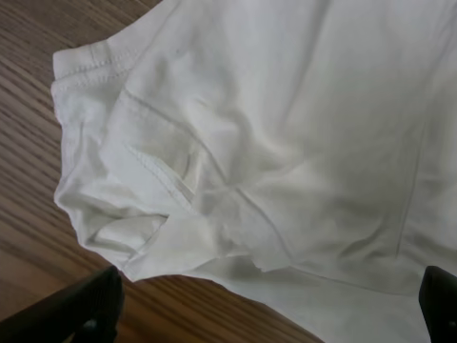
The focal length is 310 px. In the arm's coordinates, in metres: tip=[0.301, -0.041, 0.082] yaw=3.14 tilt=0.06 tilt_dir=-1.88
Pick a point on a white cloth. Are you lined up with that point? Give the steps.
White cloth: pixel (316, 143)
Going straight down, the gripper lands at: (270, 167)
Error right in the picture ~ 0.026 m
Error up in the picture ~ 0.015 m
Picture right, in the arm's axes = (cos(yaw), sin(yaw)) = (cos(3.14), sin(3.14)) = (-1.000, 0.002)
Picture up, in the arm's axes = (-sin(yaw), cos(yaw)) = (-0.002, -1.000)
Move = error right * picture right + error up * picture up = 0.026 * (-1.000, 0.002) + 0.015 * (-0.002, -1.000) = (-0.026, -0.015) m
Goal = tip + move = (0.301, -0.041) + (-0.026, -0.015) = (0.275, -0.056) m
Length of the move = sqrt((-0.026)**2 + (-0.015)**2) = 0.030 m
Lined up (within 0.02 m)? 0.030 >= 0.02, so no
